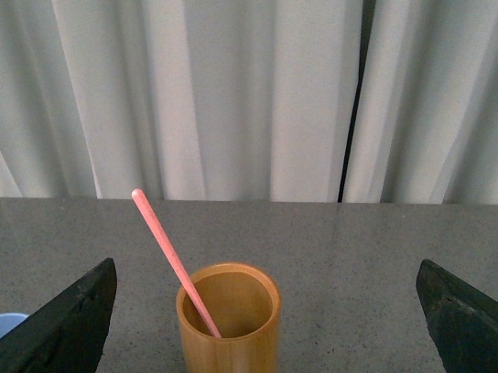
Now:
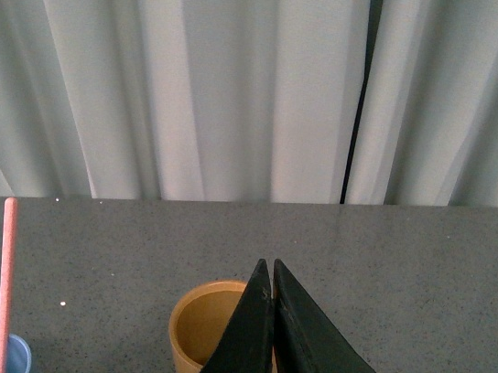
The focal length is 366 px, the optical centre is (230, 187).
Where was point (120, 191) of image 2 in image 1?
[124, 191]
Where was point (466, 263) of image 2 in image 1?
[459, 257]
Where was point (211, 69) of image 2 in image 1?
[211, 73]
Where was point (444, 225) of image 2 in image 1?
[438, 221]
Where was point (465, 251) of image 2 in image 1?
[458, 246]
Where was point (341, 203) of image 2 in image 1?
[339, 201]
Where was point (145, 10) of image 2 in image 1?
[149, 17]
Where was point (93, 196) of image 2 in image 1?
[99, 196]
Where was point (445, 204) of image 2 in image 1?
[439, 202]
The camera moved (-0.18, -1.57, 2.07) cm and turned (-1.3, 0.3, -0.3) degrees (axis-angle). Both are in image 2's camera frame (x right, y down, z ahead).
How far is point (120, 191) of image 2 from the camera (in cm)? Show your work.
Same point in image 1: (124, 191)
Lens distortion: small
With the camera's turn undone = (124, 191) rotated by (1.3, -0.3, 0.3) degrees = (122, 182)
Disparity in y = 182 - 191 = -9 px, too small to triangulate
Depth: about 63.4 cm
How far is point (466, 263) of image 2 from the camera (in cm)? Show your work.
Same point in image 1: (459, 257)
Lens distortion: small
With the camera's turn undone = (459, 257) rotated by (1.3, -0.3, 0.3) degrees = (455, 249)
Disparity in y = 249 - 263 = -14 px
Pixels from centre = 249 - 187 = 62 px
Depth = (focal length * move down - pixels from centre * move ahead) / disparity = (366 * (-1.57) - 62 * 2.07) / (-14) = (-574.62 - 128.34) / (-14) = -702.96 / (-14) = 50.2 cm
